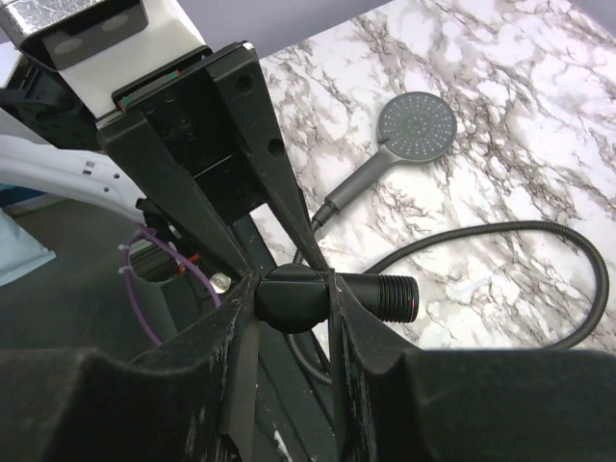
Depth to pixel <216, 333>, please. It's roughly 3.5 inches from the lens.
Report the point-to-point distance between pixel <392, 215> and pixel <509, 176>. I'd say 7.6 inches.
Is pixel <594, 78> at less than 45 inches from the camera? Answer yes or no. yes
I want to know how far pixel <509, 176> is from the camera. Roughly 22.5 inches.
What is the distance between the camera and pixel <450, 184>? It's roughly 22.5 inches from the lens.
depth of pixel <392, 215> It's about 22.0 inches away.
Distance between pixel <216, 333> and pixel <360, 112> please 23.2 inches
